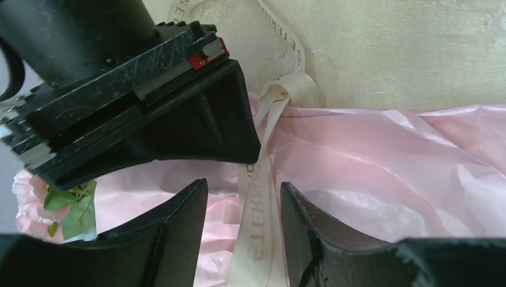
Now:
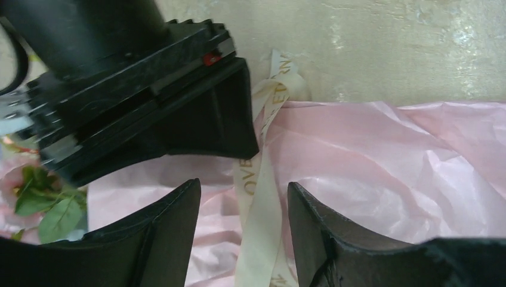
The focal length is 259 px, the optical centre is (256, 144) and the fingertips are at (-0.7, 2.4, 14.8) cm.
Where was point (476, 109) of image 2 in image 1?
out of view
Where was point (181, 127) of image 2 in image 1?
[170, 133]
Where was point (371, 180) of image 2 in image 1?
[388, 196]
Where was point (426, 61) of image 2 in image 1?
[465, 54]
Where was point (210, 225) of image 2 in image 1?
[211, 232]
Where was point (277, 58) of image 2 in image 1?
[291, 56]
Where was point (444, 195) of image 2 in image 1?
[478, 218]
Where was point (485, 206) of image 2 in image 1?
out of view
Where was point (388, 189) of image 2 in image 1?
[407, 207]
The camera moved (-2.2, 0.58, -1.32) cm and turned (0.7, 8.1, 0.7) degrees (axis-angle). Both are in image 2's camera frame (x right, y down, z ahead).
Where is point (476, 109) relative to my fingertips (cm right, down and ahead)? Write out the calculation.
In image 1: out of view, so can't triangulate
Estimated depth ≈ 17.0 cm
Right of the camera ≈ 14.7 cm
Down from the camera ≈ -2.4 cm
Offset = (right, down, depth) − fingertips = (14.7, -2.4, 17.0) − (-0.7, 2.4, 14.8) = (15.4, -4.8, 2.2) cm
If I closed now, would that point be between the fingertips? no
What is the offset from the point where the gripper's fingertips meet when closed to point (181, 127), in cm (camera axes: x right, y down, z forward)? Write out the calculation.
In image 1: (170, 133)
Lens distortion: small
Without the rotation = (170, 133) rotated by (-0.7, -8.1, -0.7) degrees = (127, 137)
Shift in x = 127 − 181 = -54 px
Pixels from centre = 127 − 256 = -129 px
Depth = (focal length × move right − pixels from centre × move ahead) / shift = (259 × (-2.2) − (-129) × (-1.32)) / (-54) = (-569.8 − 170.28) / (-54) = -740.08 / (-54) = 13.7 cm
Right of the camera = (x − centre x) × depth / focal length = (181 − 256) × 13.7 / 259 = -4.0 cm
Down from the camera = (y − centre y) × depth / focal length = (127 − 144) × 13.7 / 259 = -0.9 cm
Offset = (right, down, depth) − fingertips = (-4.0, -0.9, 13.7) − (-0.7, 2.4, 14.8) = (-3.3, -3.3, -1.1) cm
If I closed now, would that point be between the fingertips? no
